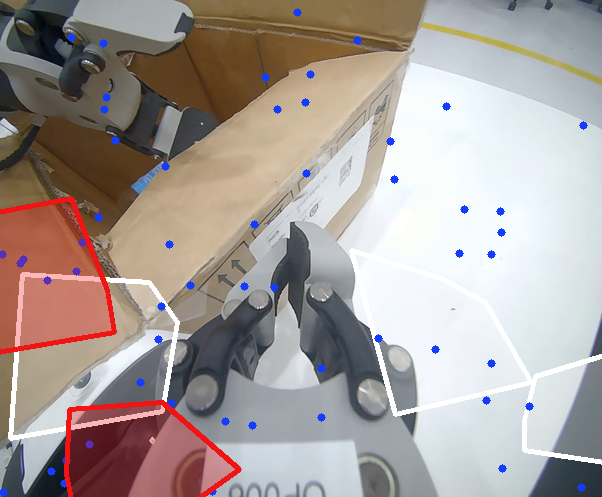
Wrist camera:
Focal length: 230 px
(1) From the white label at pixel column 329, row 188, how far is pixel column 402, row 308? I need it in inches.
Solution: 6.0 inches
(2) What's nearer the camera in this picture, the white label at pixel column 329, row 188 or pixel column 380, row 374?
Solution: pixel column 380, row 374
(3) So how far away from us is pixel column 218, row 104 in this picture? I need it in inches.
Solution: 13.9 inches
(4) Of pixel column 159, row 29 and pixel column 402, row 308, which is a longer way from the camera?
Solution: pixel column 402, row 308
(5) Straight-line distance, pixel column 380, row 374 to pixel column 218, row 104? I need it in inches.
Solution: 16.3 inches
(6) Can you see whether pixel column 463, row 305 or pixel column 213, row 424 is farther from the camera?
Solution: pixel column 463, row 305
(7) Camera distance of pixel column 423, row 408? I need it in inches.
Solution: 7.4 inches
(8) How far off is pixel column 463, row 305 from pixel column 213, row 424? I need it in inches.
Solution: 10.0 inches
